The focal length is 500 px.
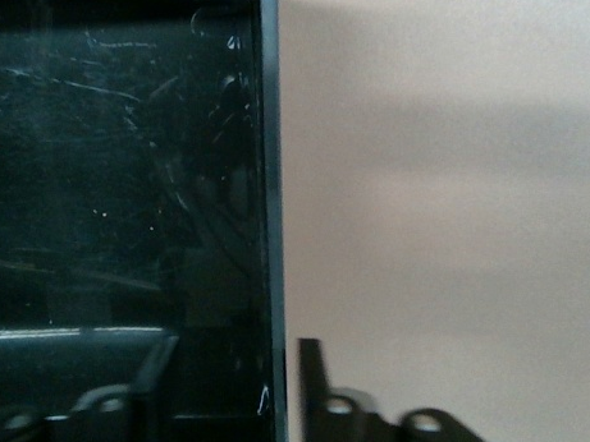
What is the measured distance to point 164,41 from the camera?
0.630 feet

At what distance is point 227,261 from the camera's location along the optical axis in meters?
0.234

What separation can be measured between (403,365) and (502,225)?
0.086 meters

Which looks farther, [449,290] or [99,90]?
[449,290]

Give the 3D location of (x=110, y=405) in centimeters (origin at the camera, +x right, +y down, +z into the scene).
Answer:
(-4.3, 4.3, 11.7)

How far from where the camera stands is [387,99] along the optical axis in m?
0.208

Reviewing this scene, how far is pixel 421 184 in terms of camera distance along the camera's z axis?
0.732 ft

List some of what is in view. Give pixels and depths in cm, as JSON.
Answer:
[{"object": "box", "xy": [270, 134], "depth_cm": 11.7}]

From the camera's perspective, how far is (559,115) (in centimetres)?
21.4

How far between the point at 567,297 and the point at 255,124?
6.78 inches

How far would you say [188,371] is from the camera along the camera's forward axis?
26.0cm

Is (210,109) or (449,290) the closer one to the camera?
(210,109)

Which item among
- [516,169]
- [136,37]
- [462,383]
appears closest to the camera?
[136,37]

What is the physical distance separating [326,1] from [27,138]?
0.465 feet

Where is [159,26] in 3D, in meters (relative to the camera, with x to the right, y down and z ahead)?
(-0.054, -0.077, 0.189)

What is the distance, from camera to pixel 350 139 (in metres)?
0.215

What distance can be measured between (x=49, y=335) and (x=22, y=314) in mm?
17

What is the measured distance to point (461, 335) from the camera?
9.95 inches
